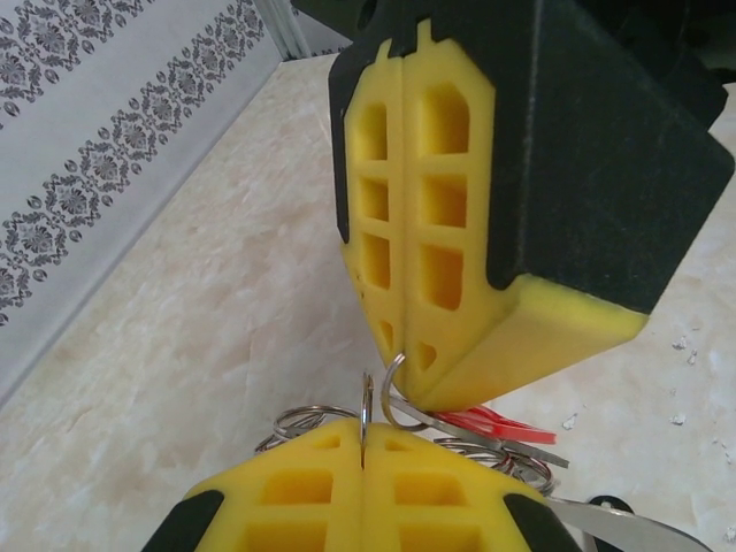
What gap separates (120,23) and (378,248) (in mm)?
639

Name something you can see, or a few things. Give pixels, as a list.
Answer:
- red tag (497, 420)

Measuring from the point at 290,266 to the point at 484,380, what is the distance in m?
0.366

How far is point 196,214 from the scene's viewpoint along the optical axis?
0.550 m

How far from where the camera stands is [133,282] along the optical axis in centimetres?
50.8

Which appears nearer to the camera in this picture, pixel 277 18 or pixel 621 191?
pixel 621 191

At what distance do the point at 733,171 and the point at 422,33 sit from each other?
2.26 inches

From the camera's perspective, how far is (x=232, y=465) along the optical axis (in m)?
0.322

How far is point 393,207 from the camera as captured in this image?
0.255ft

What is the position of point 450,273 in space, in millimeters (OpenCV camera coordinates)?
(14, -1, 73)

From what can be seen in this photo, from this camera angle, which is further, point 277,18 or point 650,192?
point 277,18

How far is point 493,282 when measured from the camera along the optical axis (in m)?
0.060

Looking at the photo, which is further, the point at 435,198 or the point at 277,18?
the point at 277,18

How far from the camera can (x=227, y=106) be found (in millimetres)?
707

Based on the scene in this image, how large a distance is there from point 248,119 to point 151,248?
251 millimetres

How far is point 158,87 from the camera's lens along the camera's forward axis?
60.8cm

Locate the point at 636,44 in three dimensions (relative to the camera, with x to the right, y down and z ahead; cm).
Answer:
(4.1, -3.5, 6.6)

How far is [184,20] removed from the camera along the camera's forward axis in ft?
2.068
